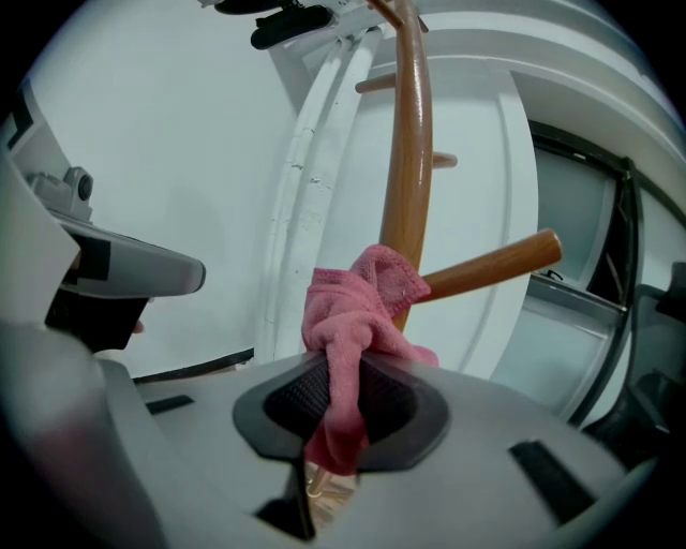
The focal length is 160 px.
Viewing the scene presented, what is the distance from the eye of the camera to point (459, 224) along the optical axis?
402 mm

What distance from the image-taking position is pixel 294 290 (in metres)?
0.452

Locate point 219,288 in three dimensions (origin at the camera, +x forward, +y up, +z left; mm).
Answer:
(635, -73, 572)

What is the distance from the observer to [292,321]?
0.471 meters

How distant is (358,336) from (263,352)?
0.672 meters

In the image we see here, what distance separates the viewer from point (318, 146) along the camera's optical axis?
1.319 ft

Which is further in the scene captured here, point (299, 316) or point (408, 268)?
point (299, 316)

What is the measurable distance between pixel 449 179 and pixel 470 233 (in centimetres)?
18.1

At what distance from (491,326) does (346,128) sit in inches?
28.04

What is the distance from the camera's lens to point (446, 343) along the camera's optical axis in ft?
1.373

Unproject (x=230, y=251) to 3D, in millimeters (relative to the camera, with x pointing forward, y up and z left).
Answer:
(648, 99, 514)

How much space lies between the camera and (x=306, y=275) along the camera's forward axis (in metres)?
0.452

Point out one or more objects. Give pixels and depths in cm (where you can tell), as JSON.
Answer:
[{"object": "cloth", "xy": [359, 321], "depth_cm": 9.6}, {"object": "side peg", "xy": [492, 268]}, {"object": "pole", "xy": [407, 141]}]

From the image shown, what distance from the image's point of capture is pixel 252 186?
64.9 cm

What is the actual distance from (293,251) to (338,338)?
396 millimetres

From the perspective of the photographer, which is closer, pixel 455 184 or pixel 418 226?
pixel 418 226

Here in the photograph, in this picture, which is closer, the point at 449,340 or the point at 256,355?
the point at 449,340

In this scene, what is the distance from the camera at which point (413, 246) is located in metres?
0.112
